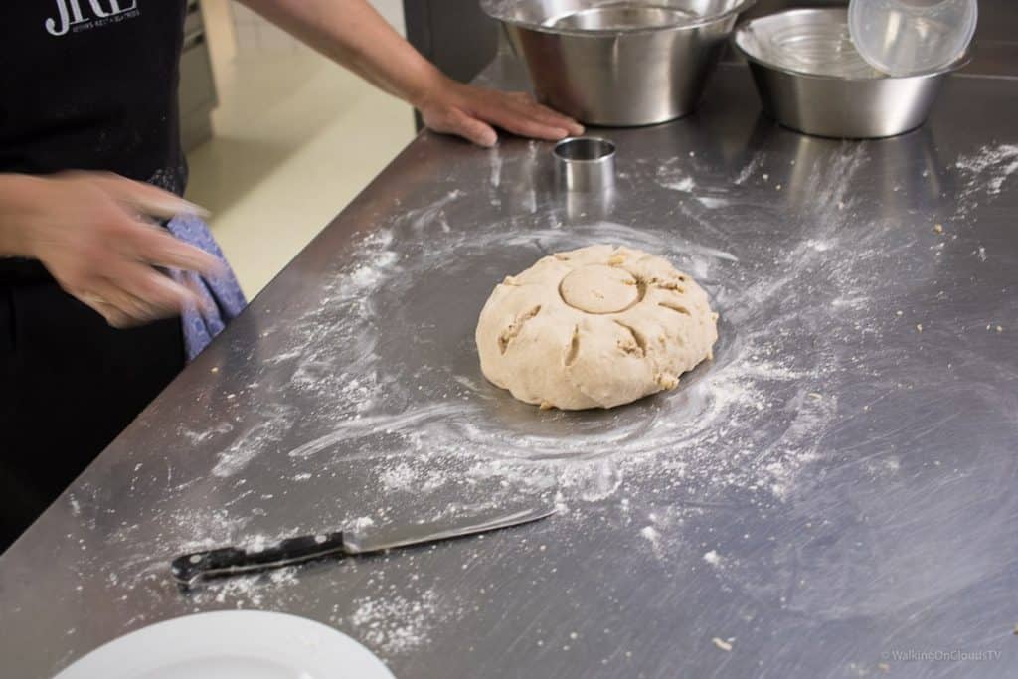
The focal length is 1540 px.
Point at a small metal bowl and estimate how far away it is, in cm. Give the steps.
Location: (831, 78)
Edge pixels: (733, 39), (927, 114)
Apparent size = sqrt((927 - 733)^2 + (114 - 39)^2) = 208 px
True size: about 24.4 cm
Depth = focal length * true size / apparent size = 1540 * 24.4 / 208 = 180.7 cm
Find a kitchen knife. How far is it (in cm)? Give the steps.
Location: (338, 544)
Edge pixels: (170, 568), (552, 513)
Apparent size = sqrt((552 - 170)^2 + (568 - 513)^2) = 386 px
True size: about 30.5 cm
Depth = focal length * true size / apparent size = 1540 * 30.5 / 386 = 121.7 cm
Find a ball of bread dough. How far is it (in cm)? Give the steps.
Location: (594, 329)
Edge pixels: (476, 341), (717, 314)
Apparent size = sqrt((717 - 476)^2 + (341 - 314)^2) = 243 px
True size: about 21.9 cm
Depth = focal length * true size / apparent size = 1540 * 21.9 / 243 = 138.8 cm
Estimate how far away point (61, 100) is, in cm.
154.8
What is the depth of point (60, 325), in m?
1.605
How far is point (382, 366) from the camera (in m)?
1.432
